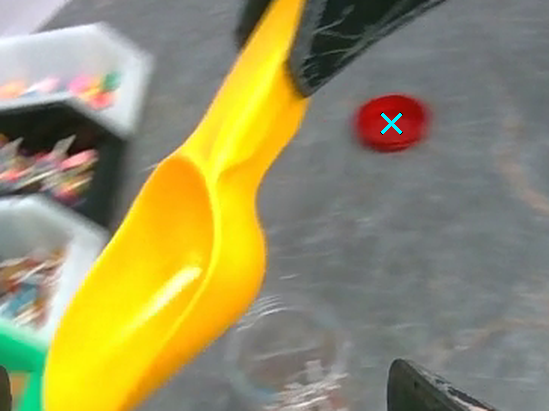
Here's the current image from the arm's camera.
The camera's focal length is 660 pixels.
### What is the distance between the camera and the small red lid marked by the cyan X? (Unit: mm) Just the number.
580

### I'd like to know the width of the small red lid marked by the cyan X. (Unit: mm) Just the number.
67

